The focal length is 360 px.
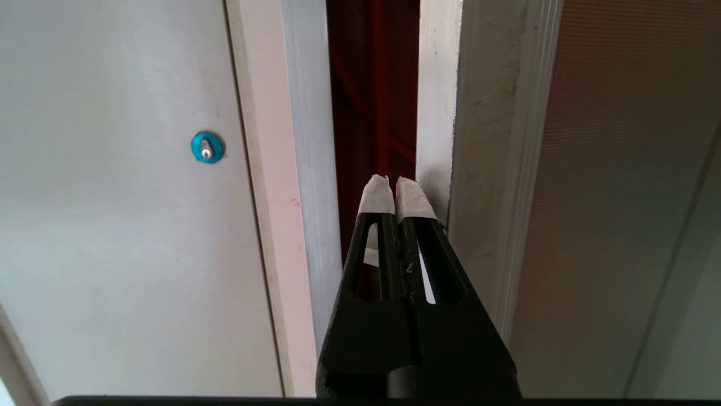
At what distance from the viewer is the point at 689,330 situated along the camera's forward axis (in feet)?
1.52

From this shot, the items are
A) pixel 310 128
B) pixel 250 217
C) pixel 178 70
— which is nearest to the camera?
pixel 310 128

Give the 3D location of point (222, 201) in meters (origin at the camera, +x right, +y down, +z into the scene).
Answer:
(-0.231, -0.005, 0.608)

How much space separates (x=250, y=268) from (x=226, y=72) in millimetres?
331

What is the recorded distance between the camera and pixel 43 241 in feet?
2.07

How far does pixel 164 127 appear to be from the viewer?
22.18 inches

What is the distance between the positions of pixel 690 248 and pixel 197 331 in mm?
781

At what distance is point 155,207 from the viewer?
0.61 meters

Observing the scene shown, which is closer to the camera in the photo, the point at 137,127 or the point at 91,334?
the point at 137,127

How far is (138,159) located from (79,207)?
143 millimetres

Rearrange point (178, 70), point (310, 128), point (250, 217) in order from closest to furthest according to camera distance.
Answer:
point (310, 128) < point (178, 70) < point (250, 217)

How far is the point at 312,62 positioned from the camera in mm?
315

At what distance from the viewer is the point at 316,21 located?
304 millimetres

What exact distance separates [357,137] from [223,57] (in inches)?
9.74

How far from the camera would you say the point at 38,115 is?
55.5cm

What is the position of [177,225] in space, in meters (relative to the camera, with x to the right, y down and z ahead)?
(-0.315, 0.035, 0.623)

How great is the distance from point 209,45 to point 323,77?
11.68 inches

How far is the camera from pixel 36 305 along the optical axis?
2.219 ft

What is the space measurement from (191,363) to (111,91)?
0.53 meters

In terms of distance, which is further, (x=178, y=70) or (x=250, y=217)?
(x=250, y=217)

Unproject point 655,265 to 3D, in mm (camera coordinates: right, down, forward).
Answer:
(348, 72, 426)

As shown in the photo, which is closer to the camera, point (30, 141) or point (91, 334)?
point (30, 141)

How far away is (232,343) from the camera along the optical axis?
71.2cm
